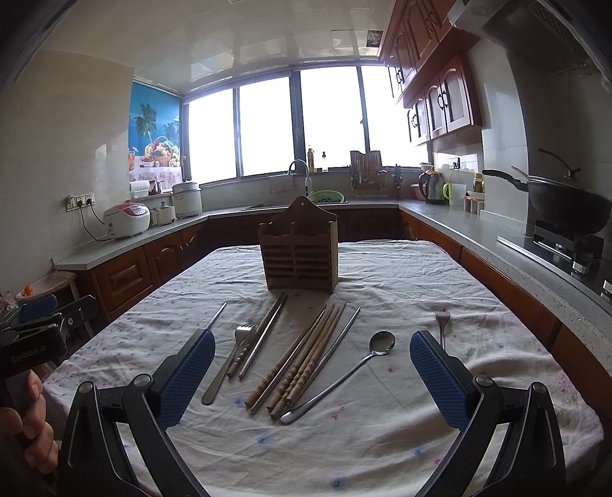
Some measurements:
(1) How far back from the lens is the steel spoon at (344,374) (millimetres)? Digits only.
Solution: 251
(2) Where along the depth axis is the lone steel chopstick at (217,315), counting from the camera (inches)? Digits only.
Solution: 15.5
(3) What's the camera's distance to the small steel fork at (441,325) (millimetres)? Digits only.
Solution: 305
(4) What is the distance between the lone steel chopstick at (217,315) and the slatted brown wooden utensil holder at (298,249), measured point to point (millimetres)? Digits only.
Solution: 196
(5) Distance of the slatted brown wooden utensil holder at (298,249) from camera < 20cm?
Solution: No.
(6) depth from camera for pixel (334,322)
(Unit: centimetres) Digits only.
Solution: 35.6
